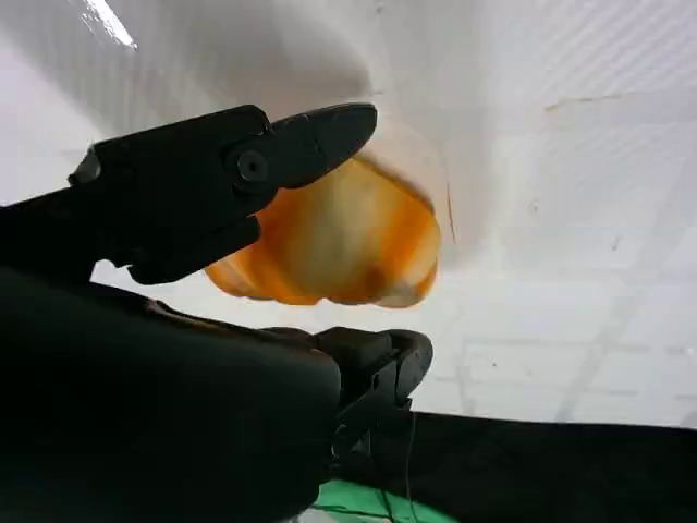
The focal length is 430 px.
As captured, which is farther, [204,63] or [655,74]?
[204,63]

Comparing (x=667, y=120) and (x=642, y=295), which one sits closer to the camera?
(x=667, y=120)

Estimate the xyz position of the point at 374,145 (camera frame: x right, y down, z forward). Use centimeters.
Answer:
(0.9, -4.4, 15.7)

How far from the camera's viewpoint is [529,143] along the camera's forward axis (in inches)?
5.60

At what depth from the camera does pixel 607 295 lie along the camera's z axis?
215 mm

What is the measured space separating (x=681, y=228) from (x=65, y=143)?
0.263 m

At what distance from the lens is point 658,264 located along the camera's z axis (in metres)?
0.184

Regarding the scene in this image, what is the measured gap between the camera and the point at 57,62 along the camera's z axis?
159 mm

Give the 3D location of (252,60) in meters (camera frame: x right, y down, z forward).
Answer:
(-0.031, -0.066, 0.137)

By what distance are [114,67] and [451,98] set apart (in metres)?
0.118

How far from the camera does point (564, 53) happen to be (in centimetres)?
11.5

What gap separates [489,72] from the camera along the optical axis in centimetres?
12.4

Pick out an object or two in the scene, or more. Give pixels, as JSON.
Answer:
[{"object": "bread", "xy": [339, 240]}]

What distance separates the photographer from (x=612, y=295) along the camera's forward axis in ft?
0.704

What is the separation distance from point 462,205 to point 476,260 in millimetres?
45

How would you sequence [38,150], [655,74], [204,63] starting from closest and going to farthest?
[655,74] → [204,63] → [38,150]

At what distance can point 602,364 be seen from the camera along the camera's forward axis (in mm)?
292

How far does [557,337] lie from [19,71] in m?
0.307
